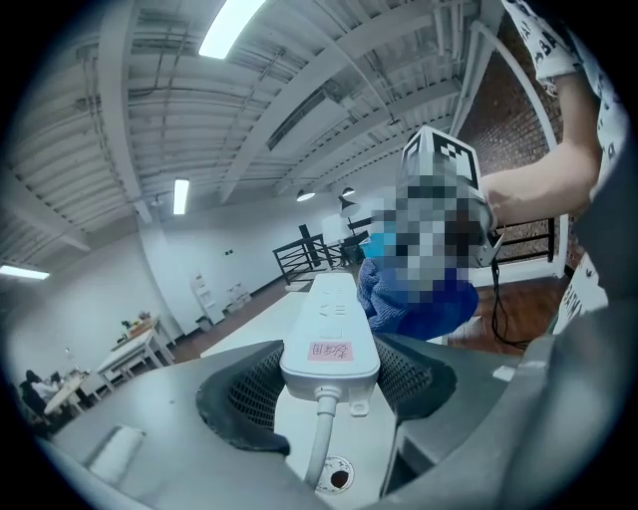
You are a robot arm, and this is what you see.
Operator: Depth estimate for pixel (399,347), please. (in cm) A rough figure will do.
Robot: 7 centimetres
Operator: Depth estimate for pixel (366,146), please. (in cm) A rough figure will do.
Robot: 387 centimetres
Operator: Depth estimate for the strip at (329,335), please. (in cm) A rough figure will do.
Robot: 9 centimetres
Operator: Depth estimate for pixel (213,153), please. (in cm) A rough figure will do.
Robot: 195 centimetres
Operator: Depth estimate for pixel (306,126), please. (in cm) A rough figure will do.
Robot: 201 centimetres
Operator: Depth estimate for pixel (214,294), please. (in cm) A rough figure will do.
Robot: 311 centimetres
